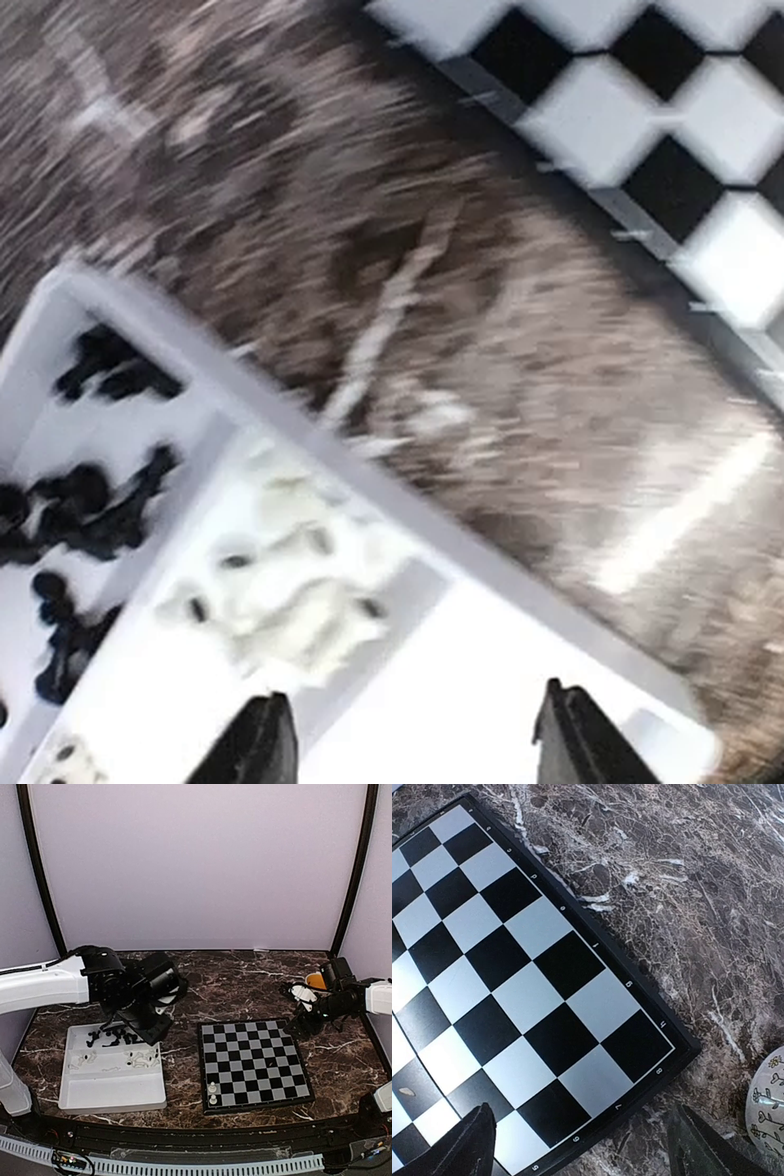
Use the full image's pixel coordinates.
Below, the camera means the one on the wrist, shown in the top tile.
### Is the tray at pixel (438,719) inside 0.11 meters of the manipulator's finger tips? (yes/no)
No.

